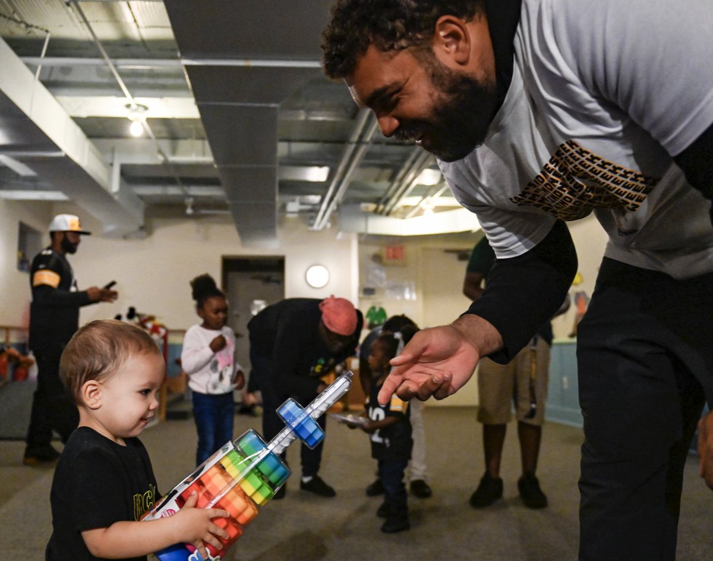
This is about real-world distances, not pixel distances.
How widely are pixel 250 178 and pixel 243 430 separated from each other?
2.23 meters

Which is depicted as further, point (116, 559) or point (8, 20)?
point (8, 20)

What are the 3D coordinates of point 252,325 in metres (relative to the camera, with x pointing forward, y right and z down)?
(3.22, -0.52, 0.23)

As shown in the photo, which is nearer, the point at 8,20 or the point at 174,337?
the point at 8,20

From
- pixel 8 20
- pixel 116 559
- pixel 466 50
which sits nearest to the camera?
pixel 466 50

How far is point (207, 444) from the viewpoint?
2.91 meters

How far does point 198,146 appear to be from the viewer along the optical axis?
22.1ft

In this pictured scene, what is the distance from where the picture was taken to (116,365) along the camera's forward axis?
3.65 feet

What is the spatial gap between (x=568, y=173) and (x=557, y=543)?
5.76 ft

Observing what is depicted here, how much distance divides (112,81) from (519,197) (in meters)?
4.91

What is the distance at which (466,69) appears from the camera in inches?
32.7

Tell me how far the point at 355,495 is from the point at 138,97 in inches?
142

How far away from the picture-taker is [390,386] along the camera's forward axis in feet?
2.98

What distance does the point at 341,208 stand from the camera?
821 centimetres

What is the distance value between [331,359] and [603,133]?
7.46 feet

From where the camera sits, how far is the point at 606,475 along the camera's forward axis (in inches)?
38.3

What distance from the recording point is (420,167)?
620 cm

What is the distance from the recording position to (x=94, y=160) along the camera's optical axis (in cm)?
616

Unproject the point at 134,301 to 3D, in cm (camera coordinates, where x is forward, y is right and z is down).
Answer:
(873, -303, 29)

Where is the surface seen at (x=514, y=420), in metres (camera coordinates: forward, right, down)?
(7.05, 1.75, 1.54)

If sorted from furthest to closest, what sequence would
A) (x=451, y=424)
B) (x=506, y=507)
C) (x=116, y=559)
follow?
(x=451, y=424)
(x=506, y=507)
(x=116, y=559)

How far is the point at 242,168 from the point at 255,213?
5.17 ft

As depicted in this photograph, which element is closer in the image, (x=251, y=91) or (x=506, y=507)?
(x=506, y=507)
